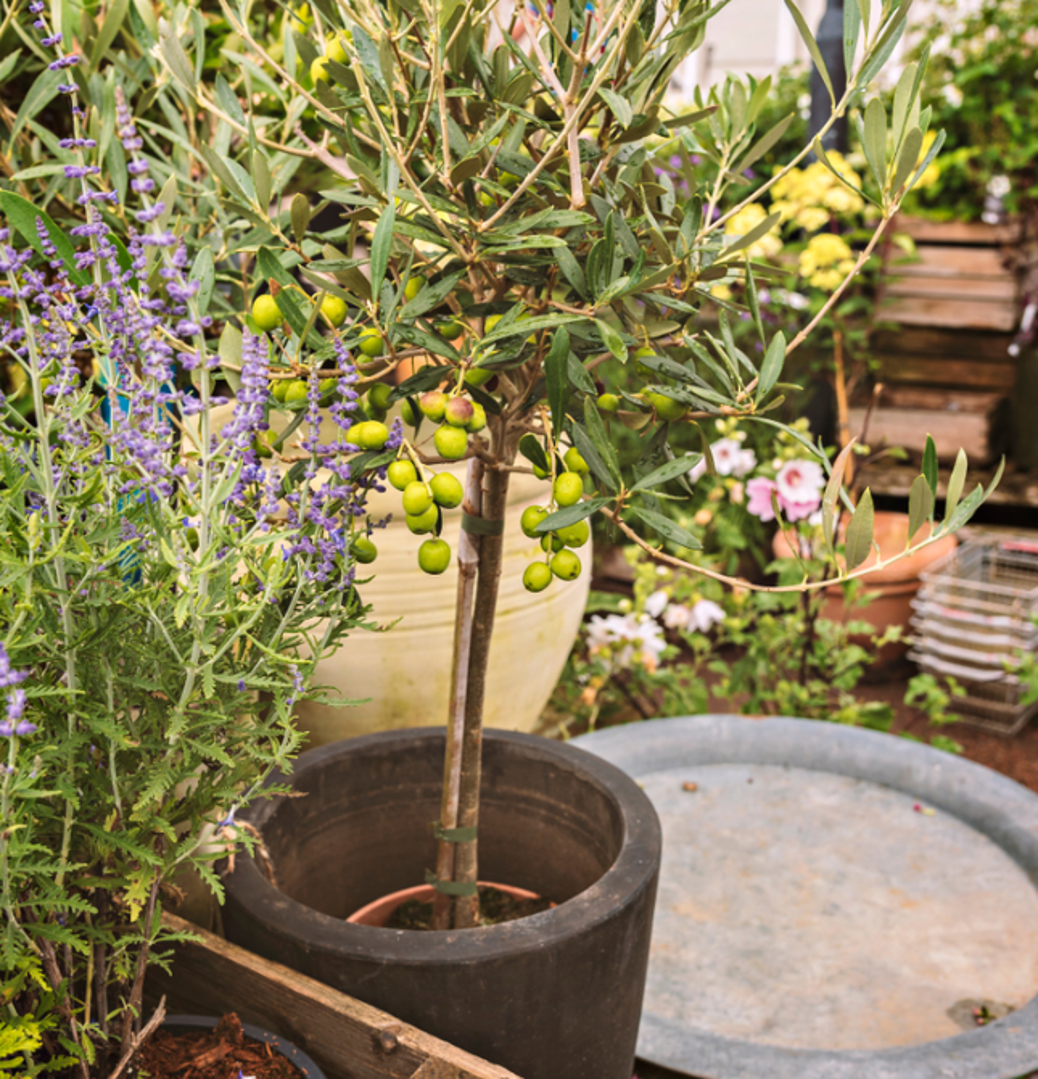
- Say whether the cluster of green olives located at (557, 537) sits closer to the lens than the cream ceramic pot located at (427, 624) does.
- yes
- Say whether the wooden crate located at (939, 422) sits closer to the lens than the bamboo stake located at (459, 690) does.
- no
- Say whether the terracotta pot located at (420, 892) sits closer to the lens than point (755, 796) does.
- yes
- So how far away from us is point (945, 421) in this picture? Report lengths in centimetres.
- about 252 centimetres
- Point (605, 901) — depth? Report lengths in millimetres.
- about 925 millimetres
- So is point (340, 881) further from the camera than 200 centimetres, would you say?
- no
